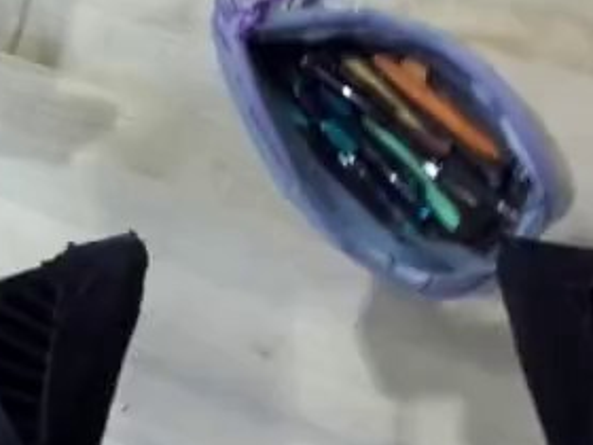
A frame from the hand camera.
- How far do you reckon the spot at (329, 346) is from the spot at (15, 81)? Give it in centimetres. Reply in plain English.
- The spot at (329, 346) and the spot at (15, 81) are 27.1 cm apart.
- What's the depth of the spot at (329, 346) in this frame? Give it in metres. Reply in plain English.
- Relative to the camera, the spot at (329, 346) sits at a depth of 0.451 m.
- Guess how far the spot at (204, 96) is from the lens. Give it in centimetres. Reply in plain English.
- Along the camera's viewing axis, the spot at (204, 96) is 48.0 cm out.
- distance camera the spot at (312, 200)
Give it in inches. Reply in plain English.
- The distance from the camera to the spot at (312, 200) is 14.4 in.
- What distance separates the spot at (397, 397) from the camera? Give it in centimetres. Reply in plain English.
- The spot at (397, 397) appears at a camera distance of 44.0 cm.
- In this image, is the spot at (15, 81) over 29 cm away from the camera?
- Yes.
